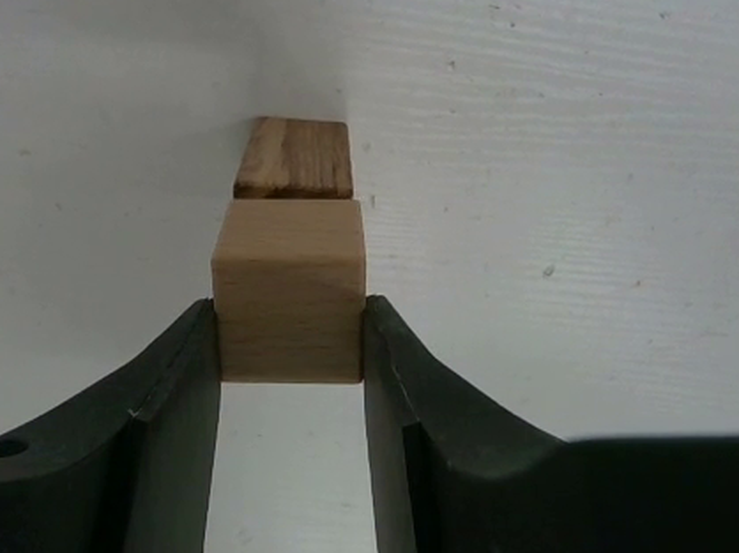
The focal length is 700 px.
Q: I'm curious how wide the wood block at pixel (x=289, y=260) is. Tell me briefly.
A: The wood block at pixel (x=289, y=260) is roughly 30 millimeters across.
